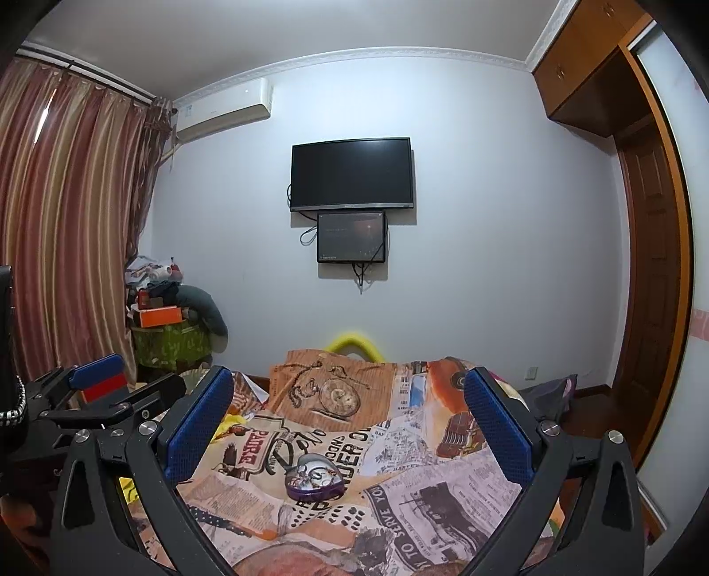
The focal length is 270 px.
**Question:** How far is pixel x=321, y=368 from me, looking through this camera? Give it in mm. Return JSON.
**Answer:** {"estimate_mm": 852}

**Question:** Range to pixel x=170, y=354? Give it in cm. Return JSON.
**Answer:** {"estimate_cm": 140.1}

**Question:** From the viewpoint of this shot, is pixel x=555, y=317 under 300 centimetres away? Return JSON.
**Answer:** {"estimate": true}

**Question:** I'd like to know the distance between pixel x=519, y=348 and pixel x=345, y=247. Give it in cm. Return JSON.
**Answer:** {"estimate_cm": 126.9}

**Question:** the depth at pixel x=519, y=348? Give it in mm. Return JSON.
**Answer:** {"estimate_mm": 1474}

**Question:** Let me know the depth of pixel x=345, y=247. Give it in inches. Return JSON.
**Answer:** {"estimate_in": 60.5}

